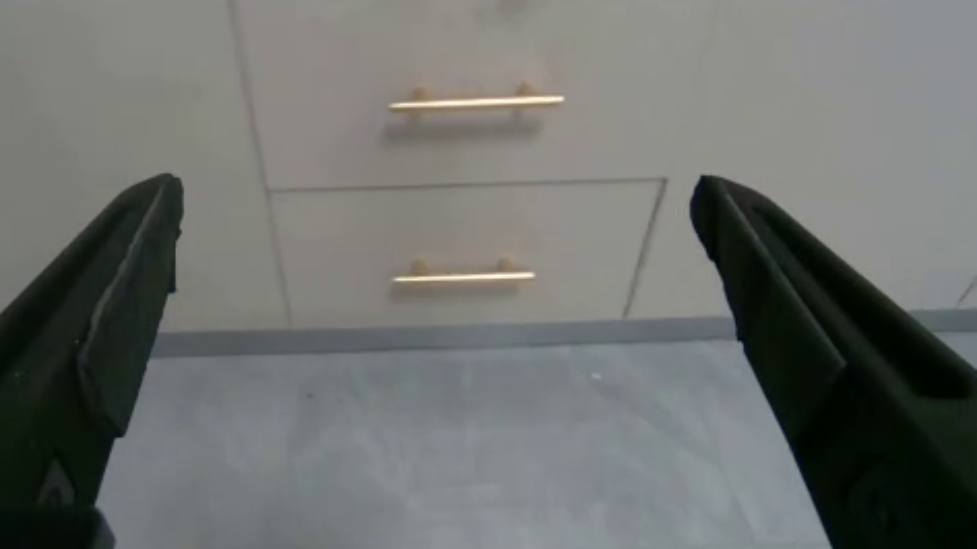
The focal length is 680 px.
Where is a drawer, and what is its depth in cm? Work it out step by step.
Position in the image: (566, 230)
Opposite edges: (283, 260), (638, 250)
Apparent size = sqrt((638 - 283)^2 + (260 - 250)^2) = 355 px
True size ≈ 38.6 cm
Depth = focal length * true size / apparent size = 680 * 38.6 / 355 = 73.9 cm
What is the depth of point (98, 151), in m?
0.641
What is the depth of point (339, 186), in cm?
66.9
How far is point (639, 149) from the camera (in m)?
0.652
